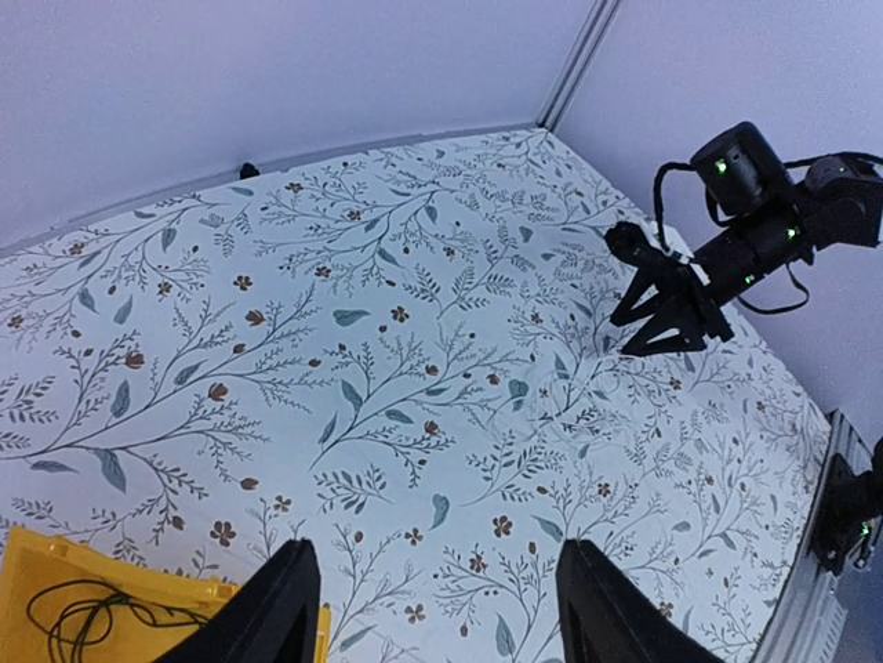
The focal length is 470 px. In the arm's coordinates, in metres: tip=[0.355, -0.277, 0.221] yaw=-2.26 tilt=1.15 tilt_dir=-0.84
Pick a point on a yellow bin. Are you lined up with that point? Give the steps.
Yellow bin: at (72, 562)
Going straight down, the gripper lands at: (330, 612)
Error right in the picture ≈ -0.141 m
Error up in the picture ≈ -0.008 m (measured parallel to the ground, though from here the point appears above the landing spot)
Picture right, in the arm's axes = (cos(yaw), sin(yaw)) = (cos(-2.26), sin(-2.26)) = (-0.636, -0.772)
Picture up, in the arm's axes = (-sin(yaw), cos(yaw)) = (0.772, -0.636)
Move = error right × picture right + error up × picture up = -0.141 × (-0.636, -0.772) + (-0.008) × (0.772, -0.636) = (0.083, 0.114) m
Goal = tip + move = (0.355, -0.277) + (0.083, 0.114) = (0.438, -0.163) m
Distance to move = √(0.083² + 0.114²) = 0.141 m
Lined up (within 0.02 m)? 0.141 ≥ 0.02, so no
